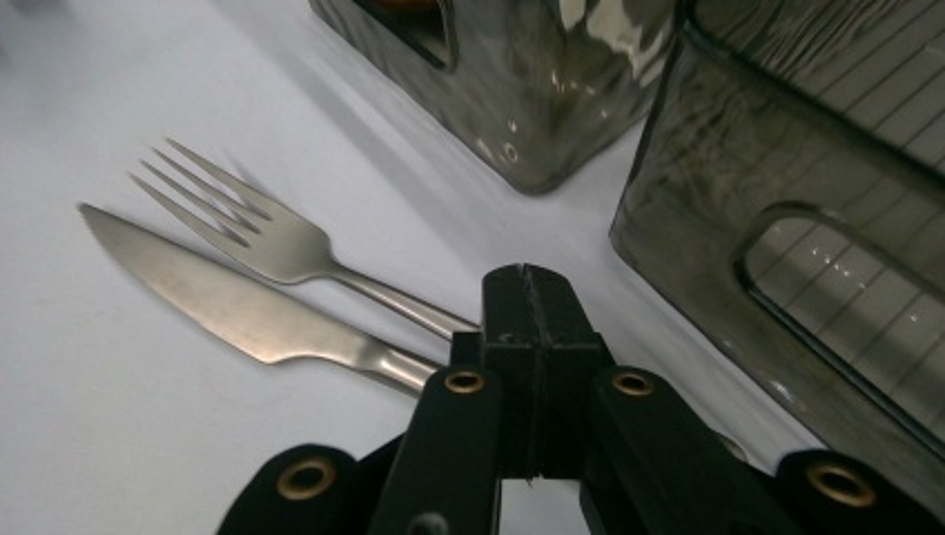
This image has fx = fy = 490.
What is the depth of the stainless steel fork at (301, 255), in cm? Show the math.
Physical size ~ 2.1 cm
Edge pixels: (284, 282), (319, 228)
Apparent size = sqrt((319 - 284)**2 + (282 - 228)**2) = 64 px
Depth = focal length * physical size / apparent size = 490 * 2.1 / 64 = 16.1 cm
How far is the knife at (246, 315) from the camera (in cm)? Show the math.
Physical size ~ 1.9 cm
Edge pixels: (234, 343), (261, 284)
Apparent size = sqrt((261 - 234)**2 + (343 - 284)**2) = 65 px
Depth = focal length * physical size / apparent size = 490 * 1.9 / 65 = 14.3 cm
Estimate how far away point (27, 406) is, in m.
0.144
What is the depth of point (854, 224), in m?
0.076
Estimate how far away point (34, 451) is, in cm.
13.8
